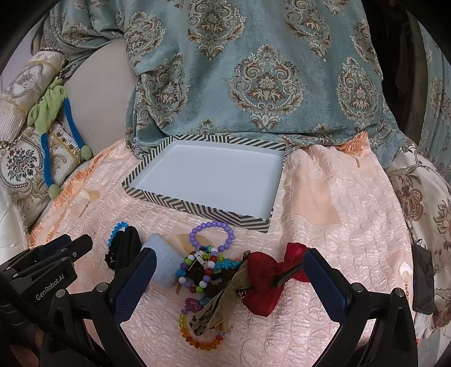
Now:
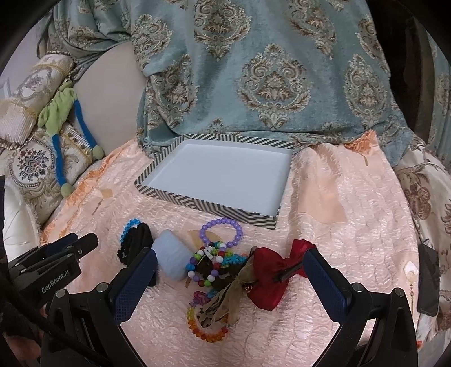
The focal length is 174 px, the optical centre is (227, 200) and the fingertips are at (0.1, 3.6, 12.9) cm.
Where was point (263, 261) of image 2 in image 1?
[258, 266]
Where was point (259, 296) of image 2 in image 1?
[254, 302]
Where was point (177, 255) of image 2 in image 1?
[167, 259]
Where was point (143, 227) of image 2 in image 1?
[131, 231]
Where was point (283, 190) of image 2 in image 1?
[276, 192]
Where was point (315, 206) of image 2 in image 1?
[308, 208]
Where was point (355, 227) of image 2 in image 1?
[349, 229]
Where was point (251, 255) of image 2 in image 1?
[245, 260]
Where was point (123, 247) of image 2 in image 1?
[111, 251]
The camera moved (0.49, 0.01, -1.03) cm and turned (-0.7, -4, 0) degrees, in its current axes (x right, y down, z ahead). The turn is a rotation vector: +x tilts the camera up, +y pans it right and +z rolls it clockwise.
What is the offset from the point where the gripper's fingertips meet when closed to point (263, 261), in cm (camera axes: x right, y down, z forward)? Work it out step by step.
Match in image 1: (258, 266)
Lens distortion: small
Corrected for the turn = (258, 266) rotated by (0.7, 4, 0) degrees = (271, 265)
Shift in x = 271 − 263 = 8 px, too small to triangulate
Depth ≈ 19.1 cm
Right of the camera ≈ 4.3 cm
Down from the camera ≈ 7.1 cm
Offset = (right, down, depth) − fingertips = (4.3, 7.1, 19.1) − (0.1, 3.6, 12.9) = (4.2, 3.5, 6.2) cm
If I closed now, would that point be between the fingertips? no
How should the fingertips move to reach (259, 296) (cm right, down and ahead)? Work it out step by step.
Match in image 1: (254, 302)
Lens distortion: too large to triangulate
Depth ≈ 17.4 cm
Right of the camera ≈ 3.7 cm
Down from the camera ≈ 10.9 cm
Offset = (right, down, depth) − fingertips = (3.7, 10.9, 17.4) − (0.1, 3.6, 12.9) = (3.6, 7.3, 4.5) cm
If I closed now, would that point be between the fingertips? no
